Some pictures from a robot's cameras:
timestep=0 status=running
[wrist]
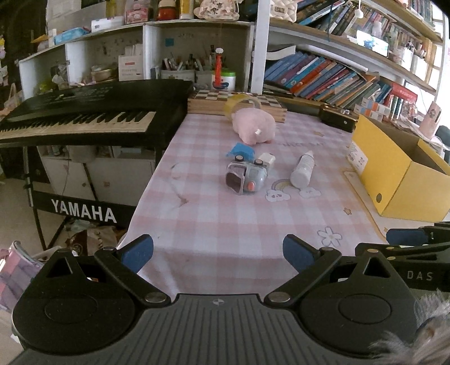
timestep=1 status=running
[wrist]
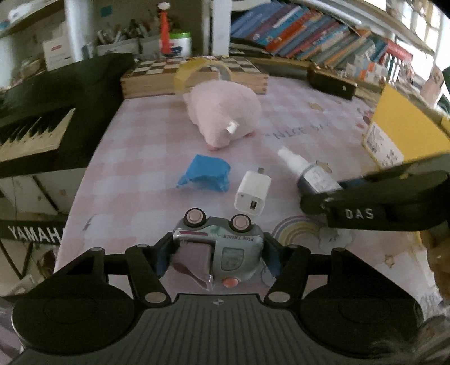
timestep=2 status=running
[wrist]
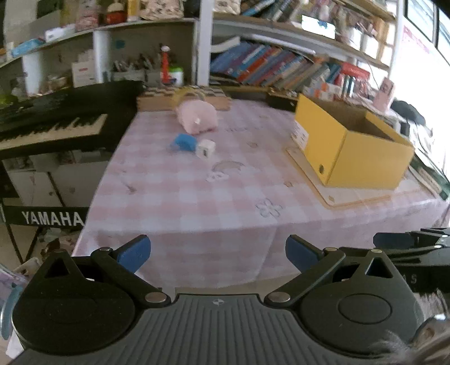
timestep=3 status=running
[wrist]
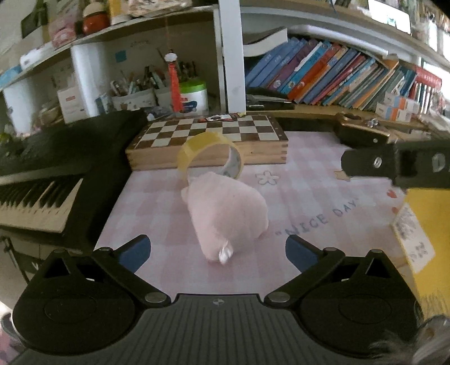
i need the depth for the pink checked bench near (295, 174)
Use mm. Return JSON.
{"result_mm": 333}
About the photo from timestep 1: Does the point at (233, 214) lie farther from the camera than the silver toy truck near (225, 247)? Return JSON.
{"result": true}
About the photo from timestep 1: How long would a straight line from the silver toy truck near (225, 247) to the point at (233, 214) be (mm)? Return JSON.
{"result_mm": 74}
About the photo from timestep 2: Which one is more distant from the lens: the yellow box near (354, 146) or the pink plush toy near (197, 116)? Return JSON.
{"result": "pink plush toy"}
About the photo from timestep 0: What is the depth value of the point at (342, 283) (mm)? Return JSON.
{"result_mm": 61}
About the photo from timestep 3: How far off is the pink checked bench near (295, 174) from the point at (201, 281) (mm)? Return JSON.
{"result_mm": 230}
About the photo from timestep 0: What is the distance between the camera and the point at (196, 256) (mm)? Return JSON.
{"result_mm": 234}
